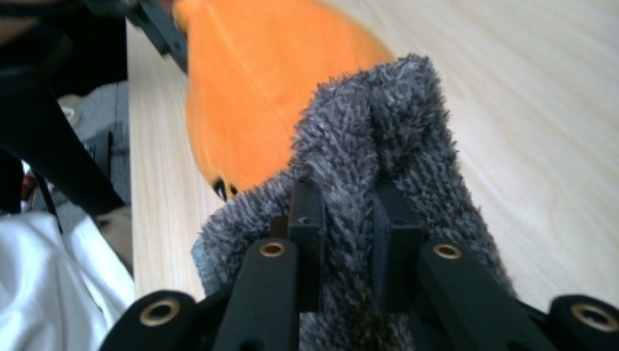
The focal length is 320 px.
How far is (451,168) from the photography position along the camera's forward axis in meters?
0.09

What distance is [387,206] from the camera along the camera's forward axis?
7.7cm

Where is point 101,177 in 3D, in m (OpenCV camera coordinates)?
(-0.317, 0.003, 0.481)

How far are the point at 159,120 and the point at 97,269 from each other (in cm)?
15.2

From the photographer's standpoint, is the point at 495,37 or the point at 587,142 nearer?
the point at 587,142

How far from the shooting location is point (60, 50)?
323mm

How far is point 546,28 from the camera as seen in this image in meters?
0.25

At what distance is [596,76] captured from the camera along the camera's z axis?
21.6 centimetres

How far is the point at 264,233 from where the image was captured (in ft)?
0.29

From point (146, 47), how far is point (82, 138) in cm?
135.6

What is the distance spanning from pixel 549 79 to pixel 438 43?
0.288 ft

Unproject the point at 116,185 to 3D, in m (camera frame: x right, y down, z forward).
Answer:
(-0.751, 0.037, 1.226)

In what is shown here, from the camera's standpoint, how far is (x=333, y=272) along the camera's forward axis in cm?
8.1

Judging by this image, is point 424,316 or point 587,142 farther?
point 587,142

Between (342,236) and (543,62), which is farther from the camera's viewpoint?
(543,62)

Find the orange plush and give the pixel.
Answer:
(263,81)

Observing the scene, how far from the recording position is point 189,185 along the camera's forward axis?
241mm

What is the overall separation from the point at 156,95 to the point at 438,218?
30.6cm
